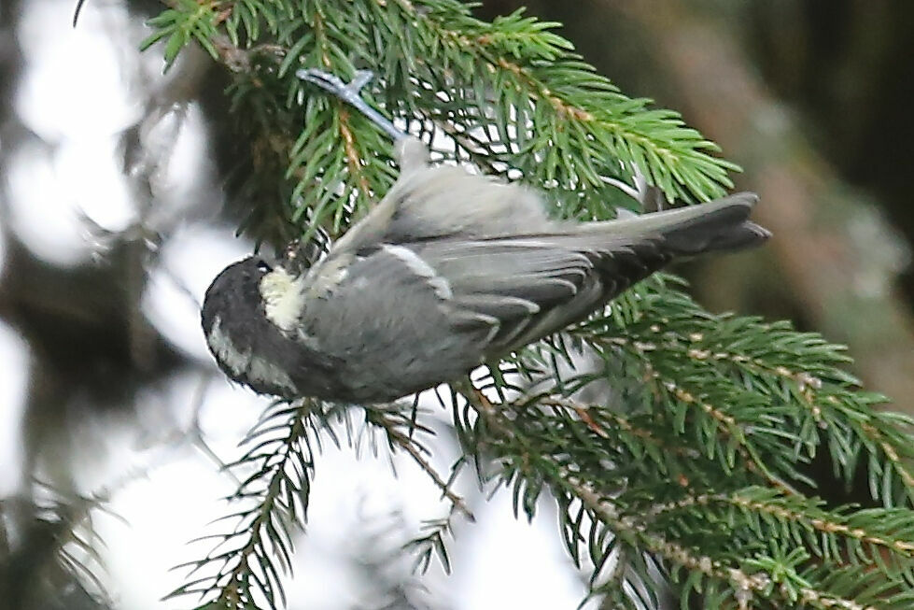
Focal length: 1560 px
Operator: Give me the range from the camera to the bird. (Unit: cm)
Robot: 28.9
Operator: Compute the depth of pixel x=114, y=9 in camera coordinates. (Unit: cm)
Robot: 36.6
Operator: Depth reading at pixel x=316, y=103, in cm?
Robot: 27.4
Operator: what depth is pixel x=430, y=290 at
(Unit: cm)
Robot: 28.8
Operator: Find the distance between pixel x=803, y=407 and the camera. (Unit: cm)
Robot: 27.2
